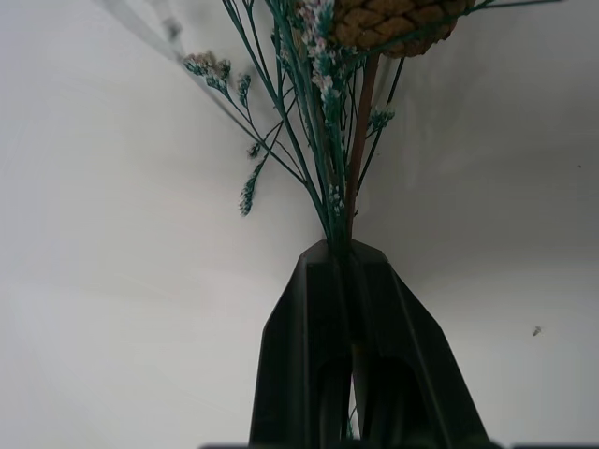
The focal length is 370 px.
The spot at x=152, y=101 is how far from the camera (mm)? The camera is 110 mm from the spot at x=152, y=101.
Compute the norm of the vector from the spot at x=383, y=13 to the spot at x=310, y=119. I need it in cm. Estimated: 2.7 cm.
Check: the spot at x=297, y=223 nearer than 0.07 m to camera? Nope.
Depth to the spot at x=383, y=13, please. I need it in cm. The spot at x=383, y=13 sits about 7.0 cm away.
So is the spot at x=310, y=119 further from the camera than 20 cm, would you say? Nope.
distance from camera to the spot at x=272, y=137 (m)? The camera is 0.106 m from the spot at x=272, y=137.
